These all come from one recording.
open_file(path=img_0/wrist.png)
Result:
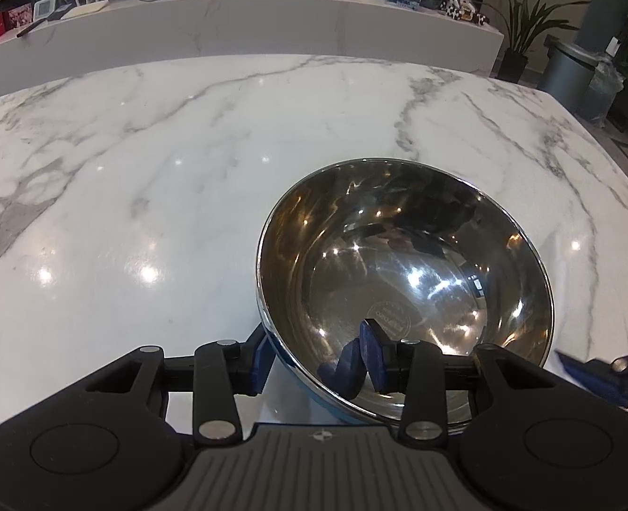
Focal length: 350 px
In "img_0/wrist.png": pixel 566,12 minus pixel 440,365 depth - 114 cm
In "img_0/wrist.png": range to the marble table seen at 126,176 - 24 cm
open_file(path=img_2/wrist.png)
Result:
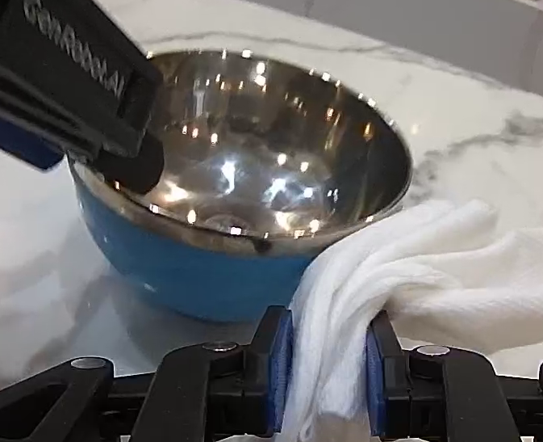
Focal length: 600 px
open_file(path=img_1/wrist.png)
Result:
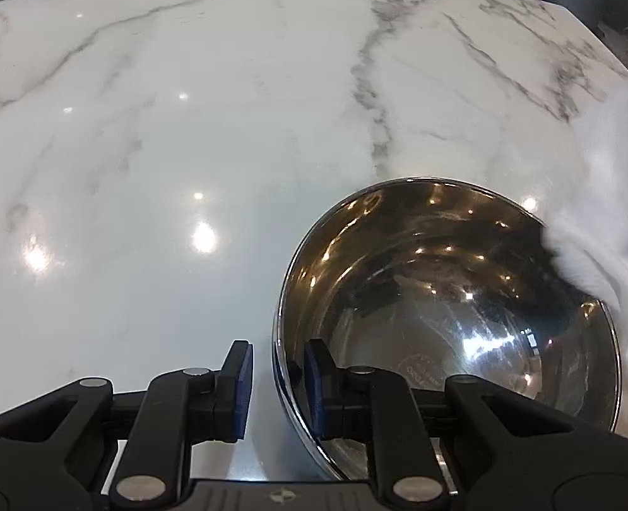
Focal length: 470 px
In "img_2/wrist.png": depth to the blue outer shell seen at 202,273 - 19 cm
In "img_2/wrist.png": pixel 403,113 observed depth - 42 cm
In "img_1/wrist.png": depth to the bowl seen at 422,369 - 19 cm
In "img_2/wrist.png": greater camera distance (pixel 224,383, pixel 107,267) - pixel 107,267
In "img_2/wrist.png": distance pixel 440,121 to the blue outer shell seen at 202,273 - 29 cm
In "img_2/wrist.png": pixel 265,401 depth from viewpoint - 9 cm
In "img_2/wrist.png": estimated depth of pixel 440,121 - 42 cm
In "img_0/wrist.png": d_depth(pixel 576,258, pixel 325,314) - 8 cm
